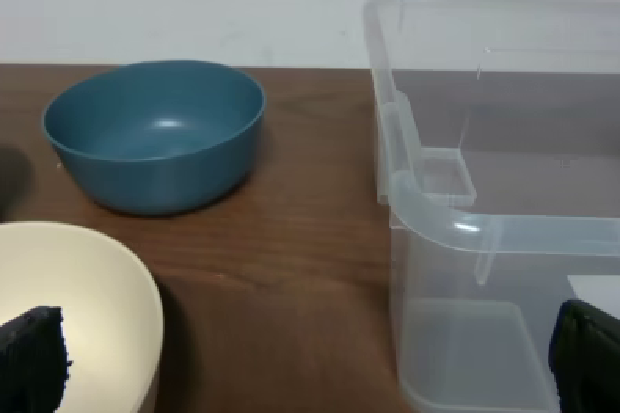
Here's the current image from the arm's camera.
true width of the blue bowl at (154, 124) (metres) ... 0.15
spatial distance the blue bowl at (154, 124) to the container at (531, 88) (metres) ... 0.33
